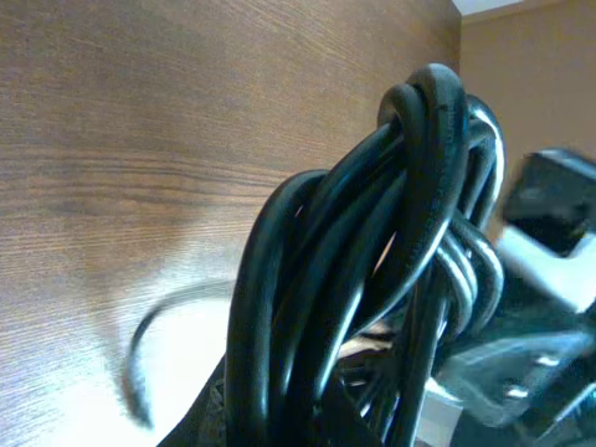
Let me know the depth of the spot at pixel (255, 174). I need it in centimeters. 38.1 cm
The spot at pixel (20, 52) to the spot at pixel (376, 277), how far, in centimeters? 23.9 cm
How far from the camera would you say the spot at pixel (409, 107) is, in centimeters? 9.2 cm
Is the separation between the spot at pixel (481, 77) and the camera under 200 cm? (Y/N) Y
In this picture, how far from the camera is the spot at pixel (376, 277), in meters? 0.086 m
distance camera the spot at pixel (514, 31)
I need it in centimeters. 87.0 cm
